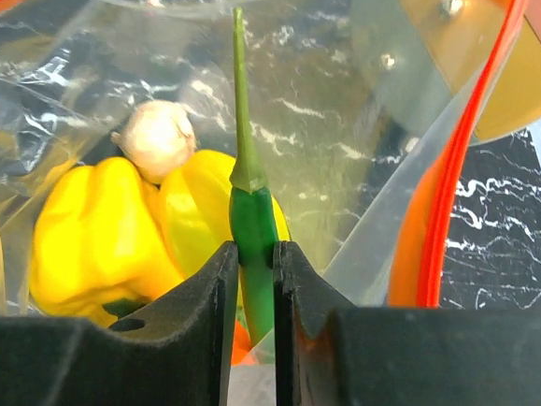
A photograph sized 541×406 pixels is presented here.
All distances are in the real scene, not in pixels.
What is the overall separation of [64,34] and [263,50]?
0.182 metres

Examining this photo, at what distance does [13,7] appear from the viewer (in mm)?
288

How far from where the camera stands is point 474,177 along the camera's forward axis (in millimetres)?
500

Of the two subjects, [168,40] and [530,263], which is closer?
[168,40]

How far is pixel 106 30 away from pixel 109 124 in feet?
0.290

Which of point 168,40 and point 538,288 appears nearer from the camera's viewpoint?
point 168,40

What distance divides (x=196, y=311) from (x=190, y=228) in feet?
0.376

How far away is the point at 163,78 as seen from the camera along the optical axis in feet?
1.122

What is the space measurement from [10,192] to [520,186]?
1.905 feet

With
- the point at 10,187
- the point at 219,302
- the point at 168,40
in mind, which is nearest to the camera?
the point at 219,302

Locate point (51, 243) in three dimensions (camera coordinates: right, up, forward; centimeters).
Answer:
(-9.9, -1.8, 18.5)

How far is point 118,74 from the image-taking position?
1.051 ft

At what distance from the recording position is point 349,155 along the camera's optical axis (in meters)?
0.411

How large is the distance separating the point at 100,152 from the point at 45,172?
3.7 cm

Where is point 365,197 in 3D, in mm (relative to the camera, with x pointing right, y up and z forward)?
(95, 5, 401)

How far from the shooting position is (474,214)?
473mm

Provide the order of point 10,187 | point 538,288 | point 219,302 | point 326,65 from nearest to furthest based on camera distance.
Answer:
1. point 219,302
2. point 10,187
3. point 326,65
4. point 538,288

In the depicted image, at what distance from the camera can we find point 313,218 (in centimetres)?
36.5

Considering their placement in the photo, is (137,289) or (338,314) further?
(137,289)

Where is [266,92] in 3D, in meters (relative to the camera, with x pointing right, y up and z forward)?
(-0.003, 0.107, 0.390)

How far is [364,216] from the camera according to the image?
1.284 feet

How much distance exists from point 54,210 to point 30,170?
0.280ft

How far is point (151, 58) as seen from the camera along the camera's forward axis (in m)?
0.342
